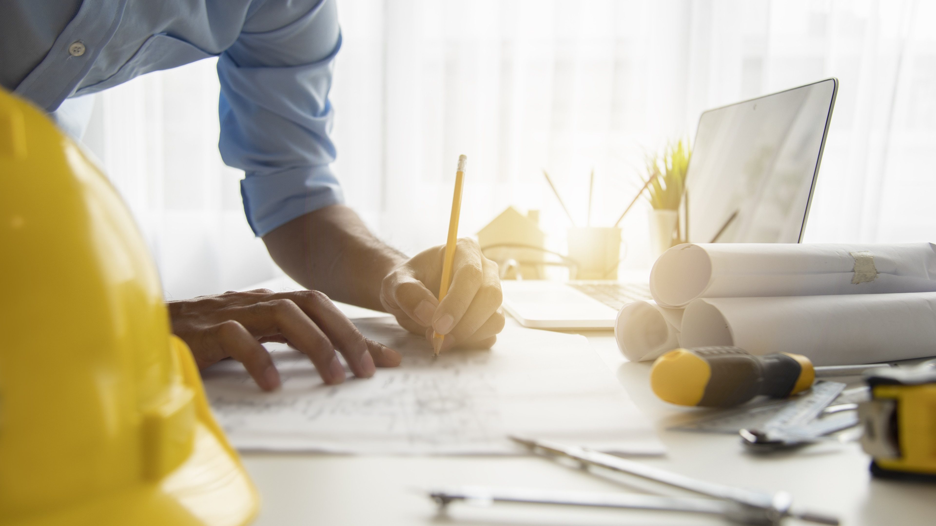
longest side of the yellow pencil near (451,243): 18 cm
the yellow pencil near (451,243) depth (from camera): 60 cm
